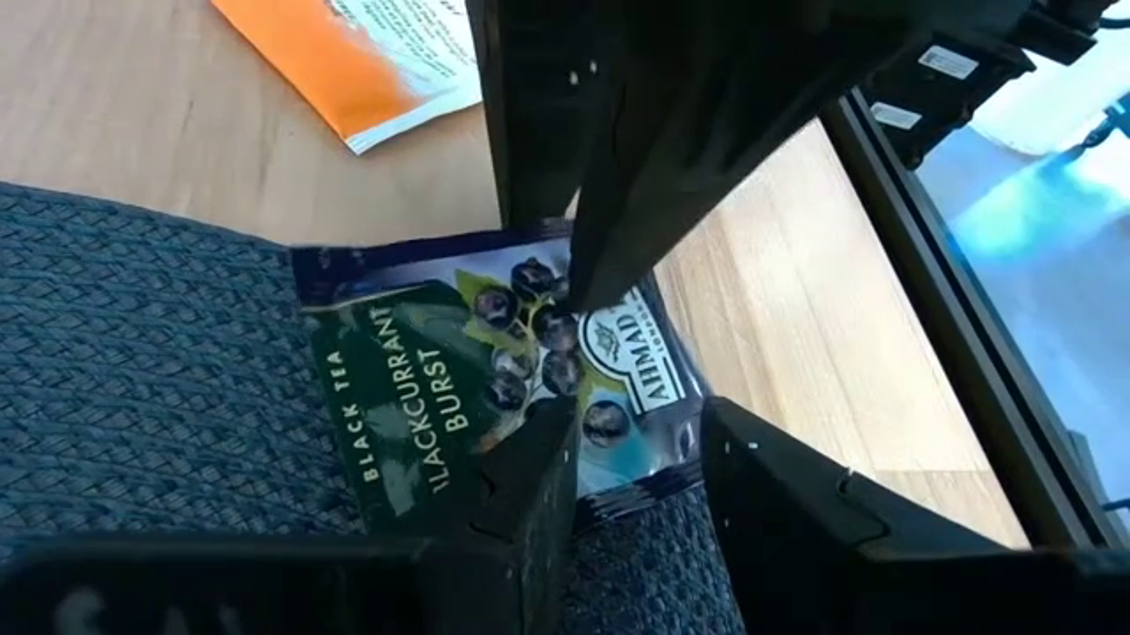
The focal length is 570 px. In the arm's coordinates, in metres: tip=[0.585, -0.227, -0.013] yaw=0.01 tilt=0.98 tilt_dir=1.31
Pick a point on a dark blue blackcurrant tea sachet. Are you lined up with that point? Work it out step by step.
Dark blue blackcurrant tea sachet: pixel (477, 381)
Where the gripper would land, going straight down: (607, 436)
Offset right in the picture ≈ -0.026 m
Offset up in the picture ≈ 0.010 m
Picture right, in the arm's axes = (cos(yaw), sin(yaw)) = (cos(0.01), sin(0.01)) = (1.000, 0.010)
Picture up, in the arm's axes = (-sin(yaw), cos(yaw)) = (-0.010, 1.000)
Move = offset right * picture right + offset up * picture up = -0.026 * (1.000, 0.010) + 0.010 * (-0.010, 1.000) = (-0.026, 0.010) m
New position = tip + move = (0.585, -0.227) + (-0.026, 0.010) = (0.559, -0.217) m
Distance to move = sqrt((-0.026)^2 + 0.010^2) = 0.028 m
Lined up (within 0.02 m)? 0.028 >= 0.02, so no
